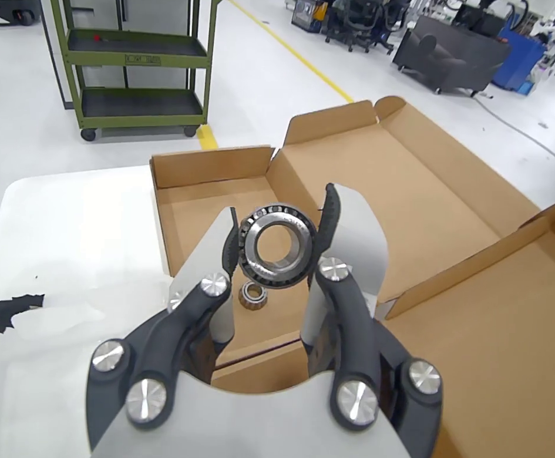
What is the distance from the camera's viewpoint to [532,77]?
11.175 feet

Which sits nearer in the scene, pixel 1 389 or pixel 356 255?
pixel 356 255

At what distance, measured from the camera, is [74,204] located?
41.4 cm

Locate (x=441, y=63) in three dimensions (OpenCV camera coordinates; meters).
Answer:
(1.583, -1.585, 2.565)

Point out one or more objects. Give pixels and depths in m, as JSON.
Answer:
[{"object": "bearing", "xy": [278, 274], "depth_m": 0.120}]

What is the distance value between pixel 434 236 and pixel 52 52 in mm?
1868

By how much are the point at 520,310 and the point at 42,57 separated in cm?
278.3

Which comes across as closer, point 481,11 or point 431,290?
point 431,290

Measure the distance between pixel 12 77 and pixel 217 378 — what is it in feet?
7.784

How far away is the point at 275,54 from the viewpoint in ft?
8.455

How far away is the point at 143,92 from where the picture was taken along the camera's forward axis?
1487 millimetres

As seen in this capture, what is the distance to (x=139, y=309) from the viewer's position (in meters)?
0.337

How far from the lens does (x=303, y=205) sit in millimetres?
440

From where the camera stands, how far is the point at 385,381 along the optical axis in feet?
0.242

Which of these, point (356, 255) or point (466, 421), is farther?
point (466, 421)

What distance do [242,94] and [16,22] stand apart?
6.931ft

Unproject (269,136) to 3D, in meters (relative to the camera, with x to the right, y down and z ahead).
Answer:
(-0.052, -0.553, 1.650)

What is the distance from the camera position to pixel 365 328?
7.4 centimetres
